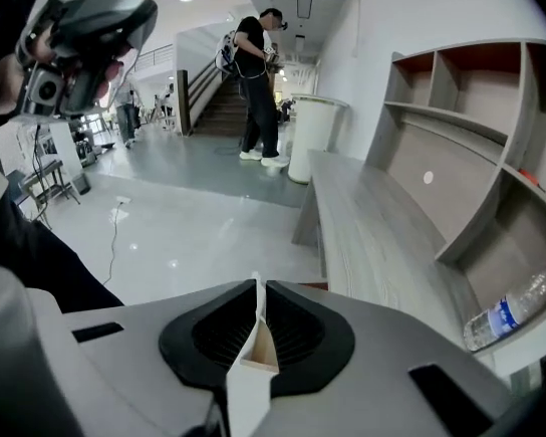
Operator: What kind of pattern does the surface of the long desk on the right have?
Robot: A wood-grain pattern
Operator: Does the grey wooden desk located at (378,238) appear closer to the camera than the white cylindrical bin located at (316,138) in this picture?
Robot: Yes.
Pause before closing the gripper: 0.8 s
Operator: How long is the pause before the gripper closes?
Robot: 0.8 s
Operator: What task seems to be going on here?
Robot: Moving or testing a hand-held gripper
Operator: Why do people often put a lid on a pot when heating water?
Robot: A lid keeps the heat in, so the water boils faster.
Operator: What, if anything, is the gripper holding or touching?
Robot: The gripper doesn't appear to be holding anything clearly recognisable.
